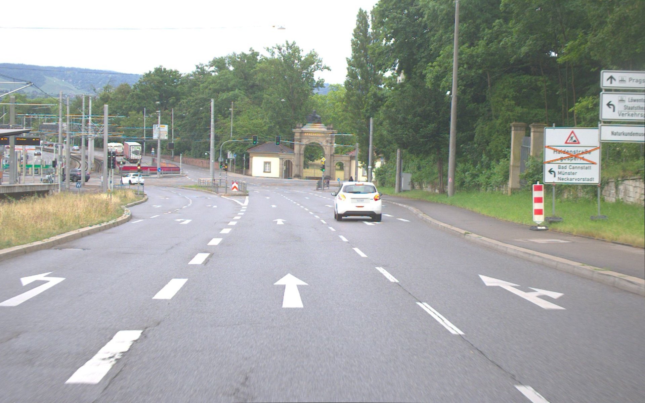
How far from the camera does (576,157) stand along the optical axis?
32647 mm

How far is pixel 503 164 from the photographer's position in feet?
224

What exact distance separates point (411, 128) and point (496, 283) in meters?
60.7

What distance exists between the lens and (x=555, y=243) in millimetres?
26605

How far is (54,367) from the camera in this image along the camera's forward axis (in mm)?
9364

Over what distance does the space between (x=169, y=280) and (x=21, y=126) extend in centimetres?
6343

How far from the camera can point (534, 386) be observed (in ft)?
28.8

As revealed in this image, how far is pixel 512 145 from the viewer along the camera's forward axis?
69661mm

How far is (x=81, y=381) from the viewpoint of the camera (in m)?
8.68

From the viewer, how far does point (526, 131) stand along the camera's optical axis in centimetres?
5945

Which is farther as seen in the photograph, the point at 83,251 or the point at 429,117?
the point at 429,117

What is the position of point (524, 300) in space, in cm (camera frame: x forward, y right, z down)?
(1524, 271, 135)

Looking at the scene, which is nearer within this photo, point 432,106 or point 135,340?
point 135,340

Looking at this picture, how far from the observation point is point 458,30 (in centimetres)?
7470

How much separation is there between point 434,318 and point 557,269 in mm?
7978

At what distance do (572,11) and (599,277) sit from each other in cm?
4364

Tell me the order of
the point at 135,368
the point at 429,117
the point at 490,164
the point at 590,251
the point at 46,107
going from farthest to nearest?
the point at 429,117
the point at 490,164
the point at 46,107
the point at 590,251
the point at 135,368

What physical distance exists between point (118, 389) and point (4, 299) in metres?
6.55

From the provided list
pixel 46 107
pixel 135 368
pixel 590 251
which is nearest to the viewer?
pixel 135 368

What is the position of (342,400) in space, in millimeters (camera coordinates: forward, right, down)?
(8084, 159, 1420)

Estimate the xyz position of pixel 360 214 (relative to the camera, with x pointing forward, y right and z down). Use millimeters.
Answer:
(41684, 1444, 596)

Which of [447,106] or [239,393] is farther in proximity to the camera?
[447,106]

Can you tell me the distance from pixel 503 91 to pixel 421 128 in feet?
24.3
